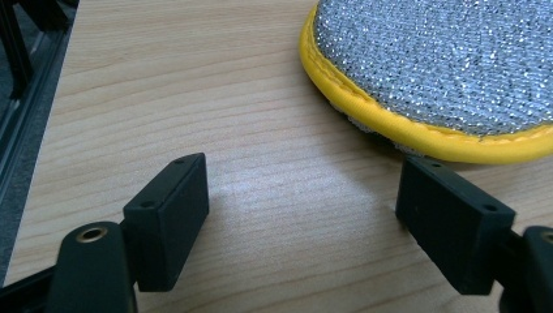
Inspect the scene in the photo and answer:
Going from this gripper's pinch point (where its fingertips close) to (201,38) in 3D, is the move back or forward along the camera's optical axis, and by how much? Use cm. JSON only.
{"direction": "forward", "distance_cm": 3.8}

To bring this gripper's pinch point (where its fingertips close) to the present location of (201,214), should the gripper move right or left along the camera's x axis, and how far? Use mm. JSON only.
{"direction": "left", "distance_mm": 33}

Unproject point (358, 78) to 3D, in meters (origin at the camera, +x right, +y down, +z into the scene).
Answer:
(0.031, -0.029, 0.105)

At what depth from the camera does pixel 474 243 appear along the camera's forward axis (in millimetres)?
63

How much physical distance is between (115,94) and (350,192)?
0.11 meters

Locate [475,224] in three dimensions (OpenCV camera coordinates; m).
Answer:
(0.045, 0.015, 0.063)

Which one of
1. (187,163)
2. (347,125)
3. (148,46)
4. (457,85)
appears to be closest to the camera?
(187,163)

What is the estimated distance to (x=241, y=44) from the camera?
148 millimetres

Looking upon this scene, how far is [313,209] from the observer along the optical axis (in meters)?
0.11

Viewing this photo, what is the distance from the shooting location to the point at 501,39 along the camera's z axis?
11.6cm

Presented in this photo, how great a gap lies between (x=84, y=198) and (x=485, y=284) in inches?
5.08

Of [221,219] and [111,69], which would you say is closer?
[221,219]

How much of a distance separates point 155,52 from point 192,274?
0.364 ft

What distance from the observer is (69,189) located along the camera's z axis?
0.11 metres

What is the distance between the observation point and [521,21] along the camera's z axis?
0.12 meters

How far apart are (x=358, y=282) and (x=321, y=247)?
0.02m

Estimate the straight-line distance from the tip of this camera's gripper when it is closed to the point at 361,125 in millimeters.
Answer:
31

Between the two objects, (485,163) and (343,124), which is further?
(343,124)

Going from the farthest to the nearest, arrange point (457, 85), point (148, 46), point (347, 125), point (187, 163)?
point (148, 46)
point (347, 125)
point (457, 85)
point (187, 163)

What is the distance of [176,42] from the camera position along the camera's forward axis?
0.487 ft

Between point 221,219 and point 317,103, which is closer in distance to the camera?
point 221,219

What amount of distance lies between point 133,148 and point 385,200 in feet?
0.34

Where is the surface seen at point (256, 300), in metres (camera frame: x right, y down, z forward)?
(-0.006, 0.047, 0.091)

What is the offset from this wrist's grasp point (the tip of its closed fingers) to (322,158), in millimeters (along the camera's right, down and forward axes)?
(9, -6, 5)

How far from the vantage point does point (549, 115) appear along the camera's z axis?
0.326 ft

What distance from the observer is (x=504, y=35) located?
117mm
